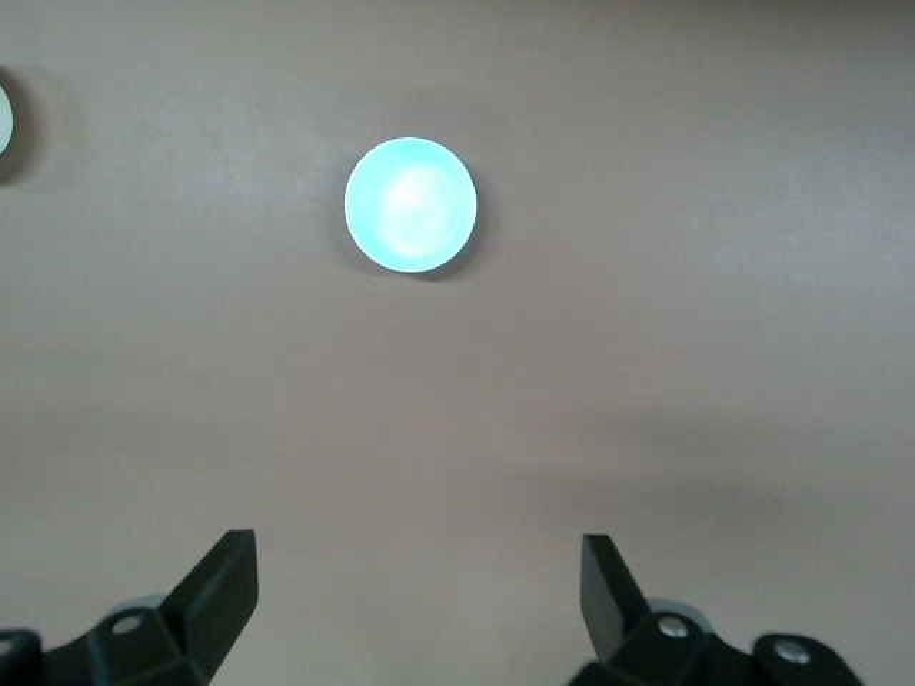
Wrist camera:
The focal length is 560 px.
The sideways and vertical offset from the gripper's axis to the blue bowl located at column 411, row 196 is one inch to the left and six inches up.
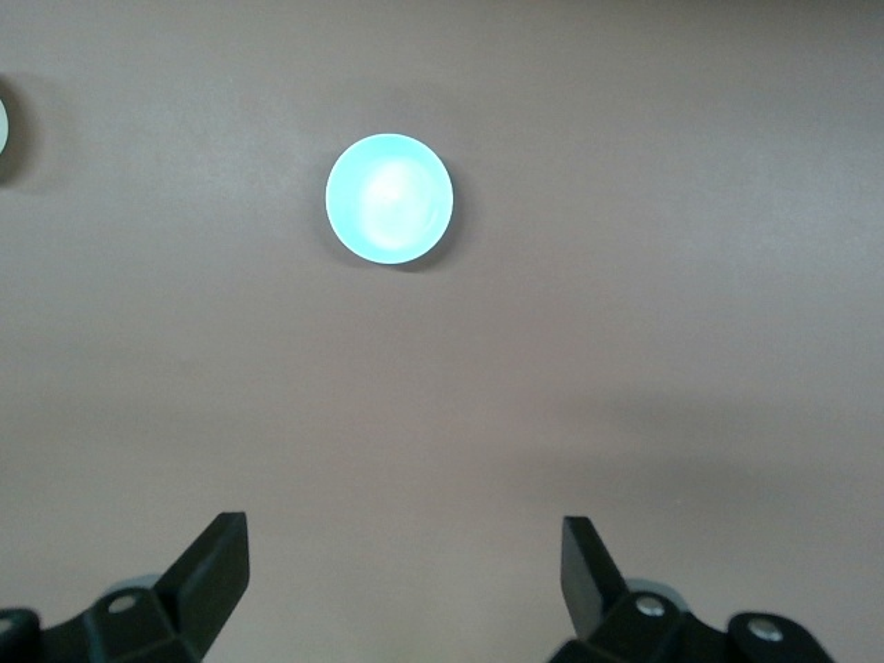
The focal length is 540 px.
The sideways and vertical offset from the gripper's axis to the blue bowl located at column 388, row 189 is two inches to the left and six inches up.
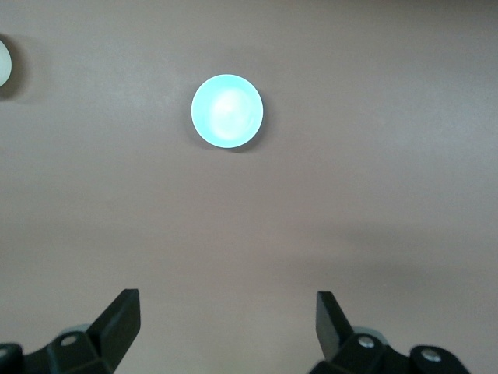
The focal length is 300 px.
The sideways and vertical offset from the gripper's axis to the blue bowl located at column 227, row 104 is one inch to the left and six inches up.
